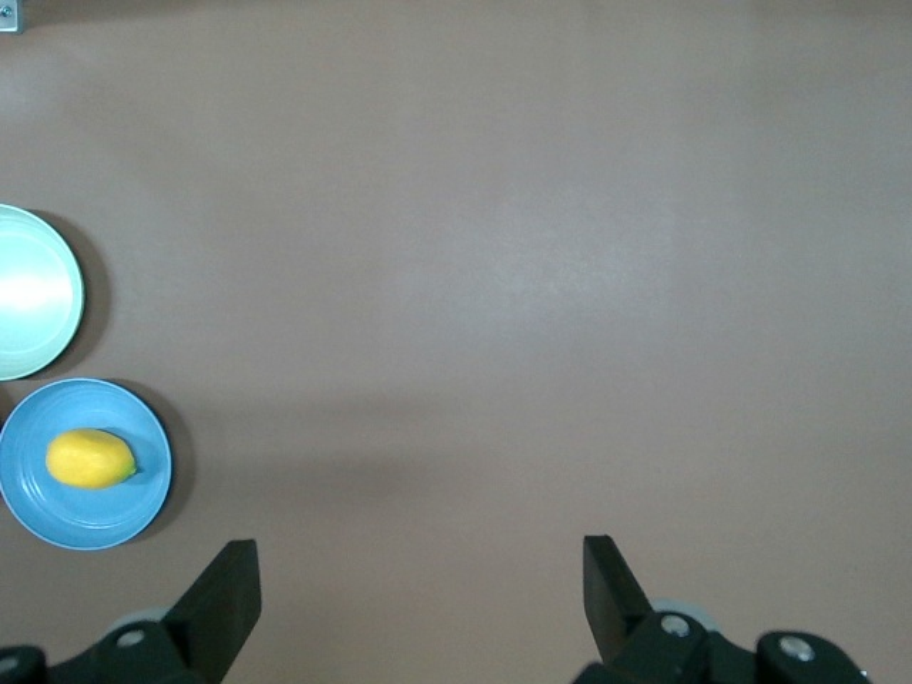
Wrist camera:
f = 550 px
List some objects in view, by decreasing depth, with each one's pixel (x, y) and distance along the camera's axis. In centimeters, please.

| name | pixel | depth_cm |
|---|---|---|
| blue plate | [61, 516] | 64.3 |
| mint green plate | [42, 287] | 62.8 |
| yellow lemon | [76, 458] | 59.7 |

